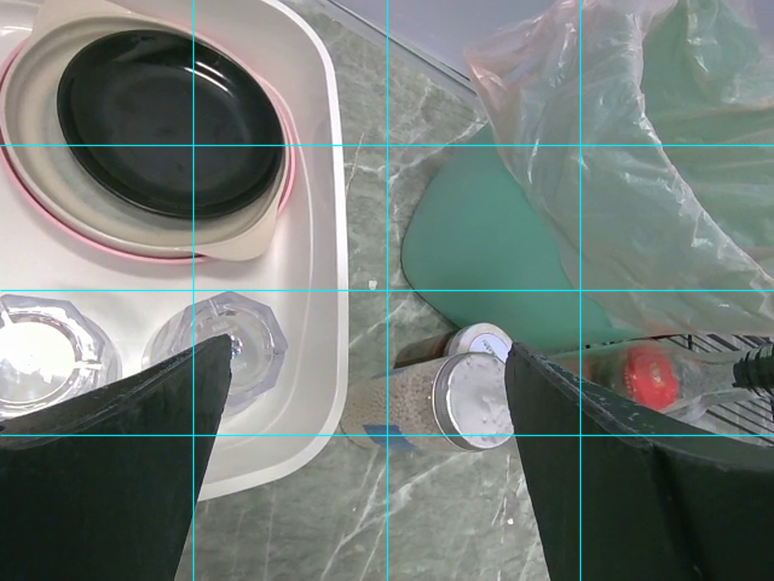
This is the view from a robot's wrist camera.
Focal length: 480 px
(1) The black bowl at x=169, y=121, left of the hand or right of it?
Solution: Left
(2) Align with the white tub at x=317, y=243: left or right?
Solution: Left
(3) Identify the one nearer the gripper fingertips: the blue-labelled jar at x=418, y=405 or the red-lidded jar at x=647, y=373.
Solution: The blue-labelled jar
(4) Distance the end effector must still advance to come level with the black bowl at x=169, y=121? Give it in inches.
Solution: 9.3 inches
